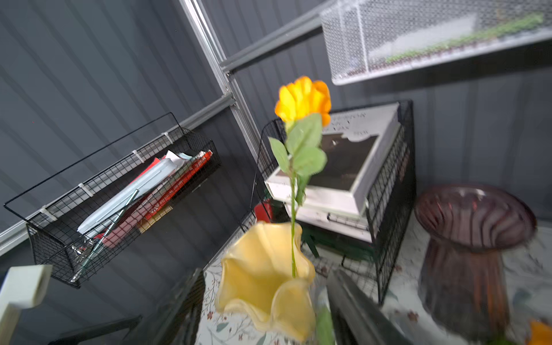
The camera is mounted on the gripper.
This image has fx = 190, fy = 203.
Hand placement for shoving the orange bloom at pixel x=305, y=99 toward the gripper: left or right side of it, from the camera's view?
right
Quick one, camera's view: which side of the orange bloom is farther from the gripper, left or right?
right
